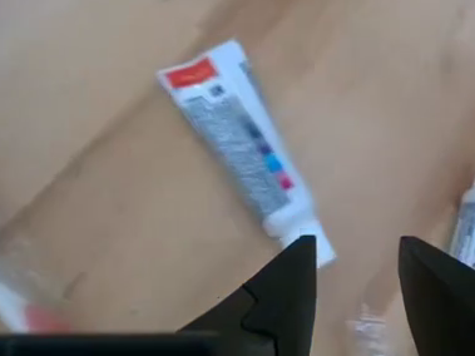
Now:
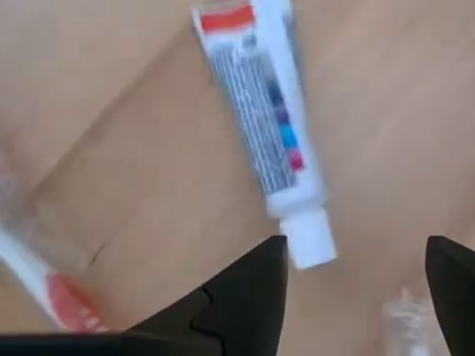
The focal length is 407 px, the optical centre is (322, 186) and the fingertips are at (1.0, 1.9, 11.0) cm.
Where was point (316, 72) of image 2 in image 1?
[280, 119]
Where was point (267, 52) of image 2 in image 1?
[235, 95]
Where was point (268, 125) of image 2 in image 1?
[252, 157]
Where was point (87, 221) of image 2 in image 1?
[64, 252]
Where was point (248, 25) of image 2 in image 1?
[211, 76]
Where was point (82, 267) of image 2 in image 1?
[57, 298]
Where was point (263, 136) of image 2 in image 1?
[249, 167]
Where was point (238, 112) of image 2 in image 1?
[219, 151]
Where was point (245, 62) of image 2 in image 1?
[216, 107]
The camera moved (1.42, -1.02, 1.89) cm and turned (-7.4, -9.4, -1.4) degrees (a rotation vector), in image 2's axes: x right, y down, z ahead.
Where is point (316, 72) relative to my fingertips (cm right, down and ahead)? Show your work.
In image 1: (280, 119)
Lens distortion: small
With the camera's turn undone = (280, 119) rotated by (7.4, 9.4, 1.4) degrees = (349, 64)
Disparity in x = 349 - 316 = 33 px
Pixels from centre = 349 - 322 = 27 px
Depth = (focal length * move right - pixels from centre * move ahead) / disparity = (407 * 1.42 - 27 * 1.89) / 33 = (577.94 - 51.03) / 33 = 526.91 / 33 = 16.0 cm
Right of the camera = (x - centre x) * depth / focal length = (316 - 322) * 16.0 / 407 = -0.2 cm
Down from the camera = (y - centre y) * depth / focal length = (72 - 186) * 16.0 / 407 = -4.5 cm
Offset = (right, down, depth) - fingertips = (-0.2, -4.5, 16.0) - (1.0, 1.9, 11.0) = (-1.2, -6.4, 5.0) cm
Between the fingers? no
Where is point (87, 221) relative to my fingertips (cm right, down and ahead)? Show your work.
In image 1: (64, 252)
Lens distortion: small
With the camera's turn undone = (64, 252) rotated by (7.4, 9.4, 1.4) degrees = (151, 191)
Disparity in x = 151 - 87 = 64 px
Pixels from centre = 151 - 322 = -171 px
Depth = (focal length * move right - pixels from centre * move ahead) / disparity = (407 * 1.42 - (-171) * 1.89) / 64 = (577.94 - (-323.19)) / 64 = 901.13 / 64 = 14.1 cm
Right of the camera = (x - centre x) * depth / focal length = (87 - 322) * 14.1 / 407 = -8.1 cm
Down from the camera = (y - centre y) * depth / focal length = (221 - 186) * 14.1 / 407 = 1.2 cm
Offset = (right, down, depth) - fingertips = (-8.1, 1.2, 14.1) - (1.0, 1.9, 11.0) = (-9.1, -0.7, 3.1) cm
Between the fingers? no
